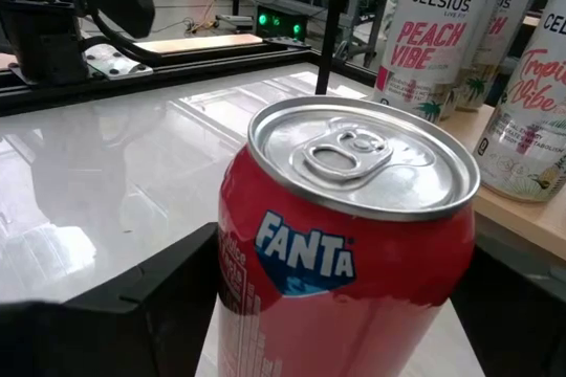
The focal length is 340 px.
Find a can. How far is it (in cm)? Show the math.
Pixel: (350, 184)
Edges: (219, 236), (473, 238)
Apparent span = sqrt((473 - 219)**2 + (238 - 236)**2) = 254 px
Real span ~ 6.1 cm
Distance from the camera = focal length * real span / apparent span = 340 * 6.1 / 254 = 8.2 cm
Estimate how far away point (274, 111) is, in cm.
9.2
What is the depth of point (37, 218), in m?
0.216
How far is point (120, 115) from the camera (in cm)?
34.5
